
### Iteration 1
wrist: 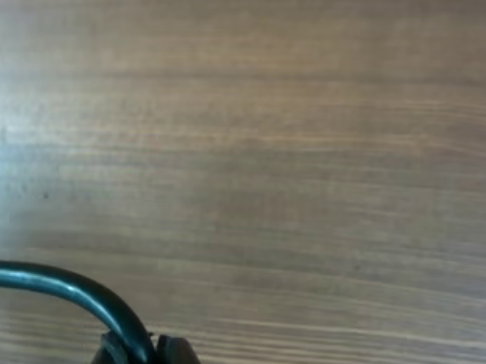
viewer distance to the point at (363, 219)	14.0 inches

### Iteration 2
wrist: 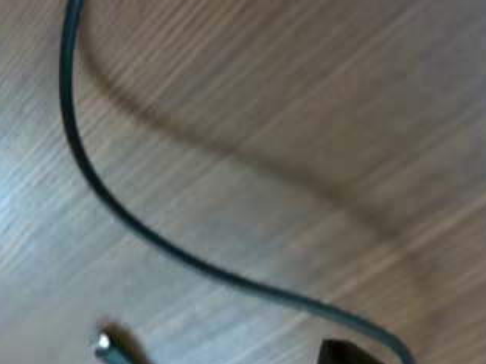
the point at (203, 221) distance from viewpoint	9.0 inches
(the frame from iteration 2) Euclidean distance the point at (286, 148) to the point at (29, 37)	4.5 inches
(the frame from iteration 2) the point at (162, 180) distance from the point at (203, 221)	1.1 inches
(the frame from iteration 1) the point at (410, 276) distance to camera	13.8 inches
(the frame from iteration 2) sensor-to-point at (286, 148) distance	8.4 inches
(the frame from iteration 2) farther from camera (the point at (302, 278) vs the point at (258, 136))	the point at (302, 278)
